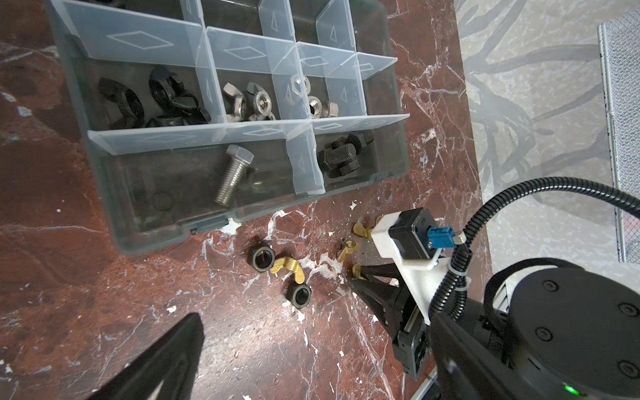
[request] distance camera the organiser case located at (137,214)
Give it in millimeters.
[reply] Around 173mm.
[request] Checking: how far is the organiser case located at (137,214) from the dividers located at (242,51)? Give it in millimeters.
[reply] Looks like 149mm.
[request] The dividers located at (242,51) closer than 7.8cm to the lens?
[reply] No
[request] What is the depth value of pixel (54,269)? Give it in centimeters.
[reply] Somewhere near 15.0cm.
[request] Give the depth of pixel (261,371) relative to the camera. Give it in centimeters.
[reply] It's roughly 22.5cm from the lens.
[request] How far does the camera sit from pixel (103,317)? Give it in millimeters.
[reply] 162mm.
